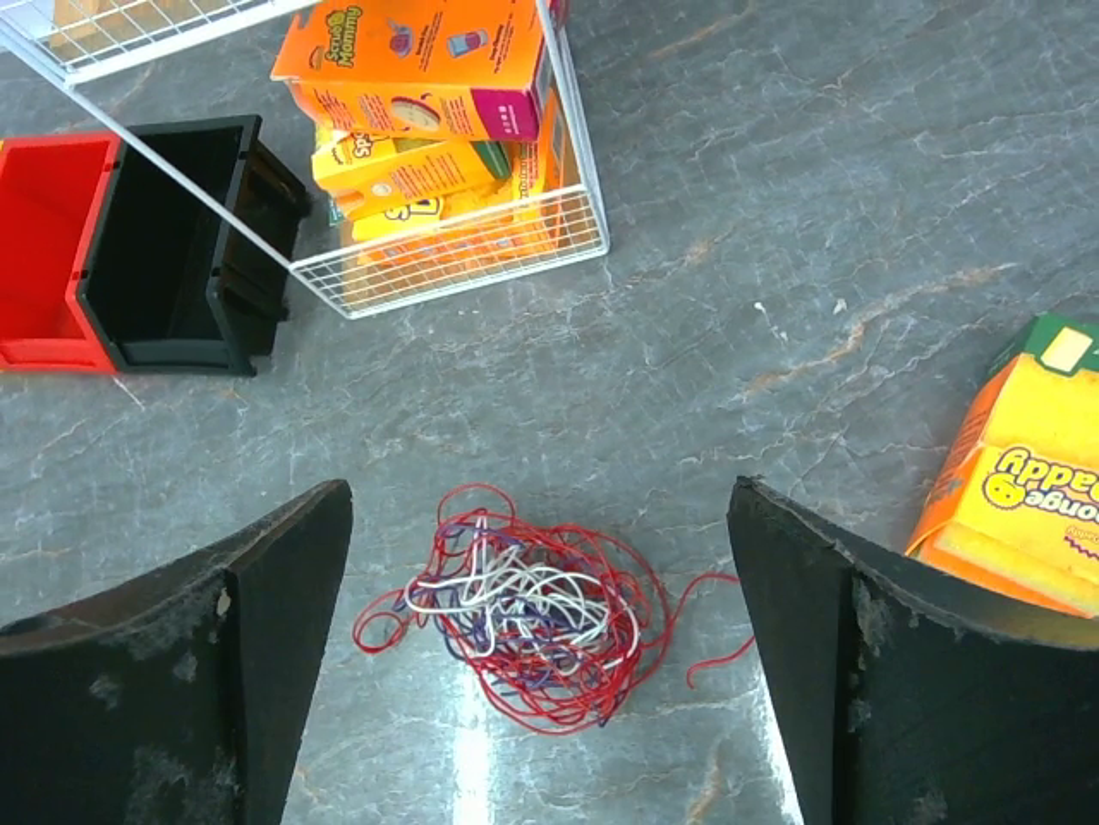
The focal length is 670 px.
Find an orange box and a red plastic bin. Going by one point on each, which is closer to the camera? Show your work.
Orange box: pixel (383, 67), depth ≈ 36.1 cm
Red plastic bin: pixel (55, 176), depth ≈ 55.1 cm
Comparison: 36.1 < 55.1
Answer: orange box
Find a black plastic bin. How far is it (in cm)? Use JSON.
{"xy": [181, 296], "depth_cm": 54.0}
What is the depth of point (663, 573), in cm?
39.6
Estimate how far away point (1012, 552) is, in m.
0.30
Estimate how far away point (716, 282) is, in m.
0.44
